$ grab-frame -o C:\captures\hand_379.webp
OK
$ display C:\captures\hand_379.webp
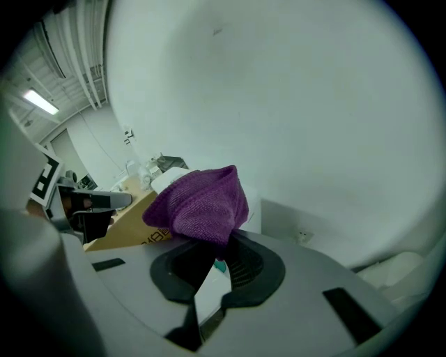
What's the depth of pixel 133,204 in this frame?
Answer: About 0.404 meters
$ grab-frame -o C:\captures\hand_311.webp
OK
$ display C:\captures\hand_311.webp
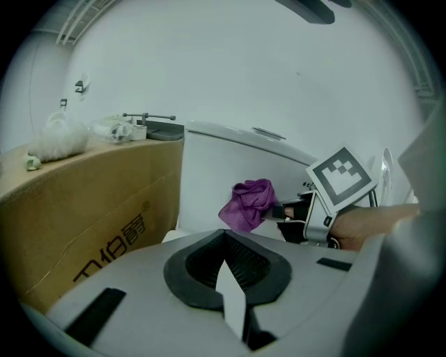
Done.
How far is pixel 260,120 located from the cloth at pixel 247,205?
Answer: About 0.335 meters
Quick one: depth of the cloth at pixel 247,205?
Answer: About 0.185 meters
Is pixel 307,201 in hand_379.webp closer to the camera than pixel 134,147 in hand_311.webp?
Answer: No
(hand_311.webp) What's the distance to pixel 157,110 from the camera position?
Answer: About 0.391 meters
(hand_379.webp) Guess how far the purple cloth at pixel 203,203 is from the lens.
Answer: About 0.090 meters
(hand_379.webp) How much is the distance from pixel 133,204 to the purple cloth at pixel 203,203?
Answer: About 0.525 meters
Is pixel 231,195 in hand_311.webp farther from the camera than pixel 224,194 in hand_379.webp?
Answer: Yes
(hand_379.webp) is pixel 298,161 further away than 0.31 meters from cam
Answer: No
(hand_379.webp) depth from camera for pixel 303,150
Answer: About 0.186 meters
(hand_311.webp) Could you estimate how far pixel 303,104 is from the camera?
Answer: About 0.307 meters
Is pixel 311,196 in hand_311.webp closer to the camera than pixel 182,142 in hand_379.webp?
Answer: Yes
